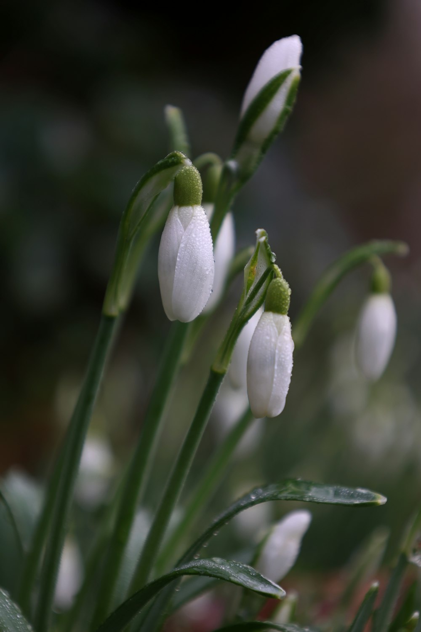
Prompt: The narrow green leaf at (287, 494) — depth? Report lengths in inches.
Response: about 7.0 in

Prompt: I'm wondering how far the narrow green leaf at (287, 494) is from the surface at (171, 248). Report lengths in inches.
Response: about 1.8 in

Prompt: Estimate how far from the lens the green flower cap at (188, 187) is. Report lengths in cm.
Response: about 17.4 cm

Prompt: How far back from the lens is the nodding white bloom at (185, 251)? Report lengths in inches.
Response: about 6.9 in

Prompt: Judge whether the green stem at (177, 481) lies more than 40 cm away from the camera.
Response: no

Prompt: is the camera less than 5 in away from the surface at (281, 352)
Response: no

